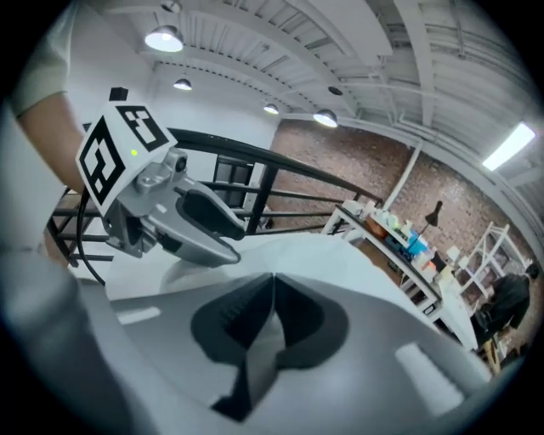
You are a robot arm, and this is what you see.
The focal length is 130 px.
Checking: how far is the spot at 350,166 from my camera right now? Roughly is fine. Don't use digits.
Ten feet
Checking: how far is the spot at 279,194 from my camera right now? Roughly is fine. Don't use digits.
Three feet
Checking: how far is the spot at 263,134 from my camera right now? Roughly is fine. Don't use digits.
Seventeen feet
Checking: how far is the spot at 287,123 from my camera right now? Roughly is fine. Don't use digits.
Sixteen feet
Checking: how far is the spot at 354,168 from my camera right now? Roughly is fine. Don't use digits.
Ten feet
Checking: how far is the spot at 255,129 from my camera right now? Roughly is fine. Don't use digits.
Sixteen feet
